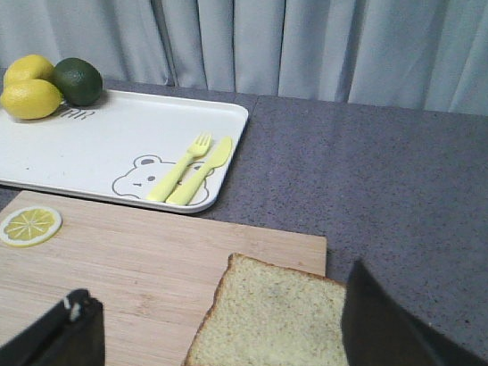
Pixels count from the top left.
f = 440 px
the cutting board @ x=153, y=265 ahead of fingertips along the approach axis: 9.9 in
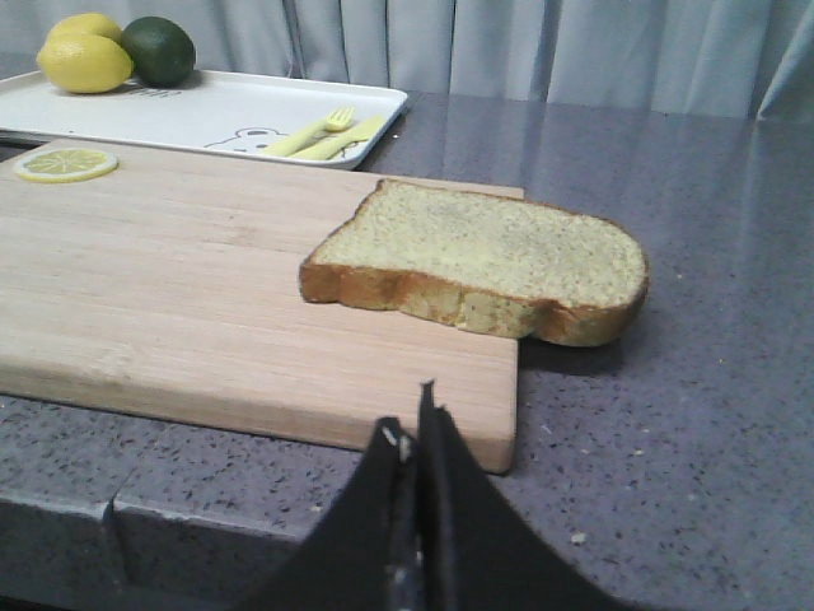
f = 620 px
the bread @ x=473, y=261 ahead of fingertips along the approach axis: 6.4 in
